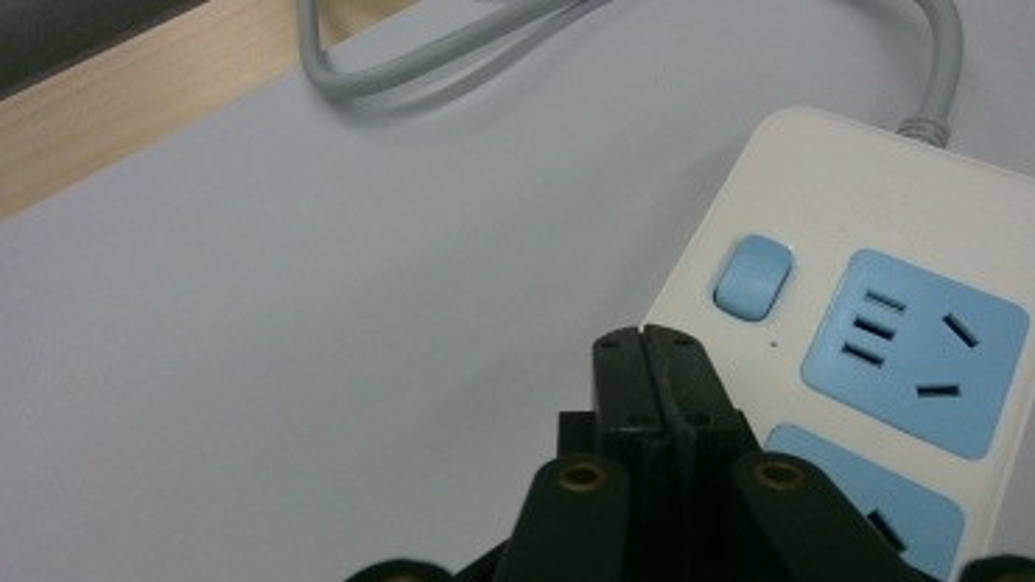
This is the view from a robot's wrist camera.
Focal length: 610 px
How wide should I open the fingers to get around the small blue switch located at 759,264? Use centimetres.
Around 1.1 centimetres across.
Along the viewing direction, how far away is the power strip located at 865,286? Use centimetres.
Roughly 12.3 centimetres.
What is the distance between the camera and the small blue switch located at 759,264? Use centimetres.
Its depth is about 12.5 centimetres.
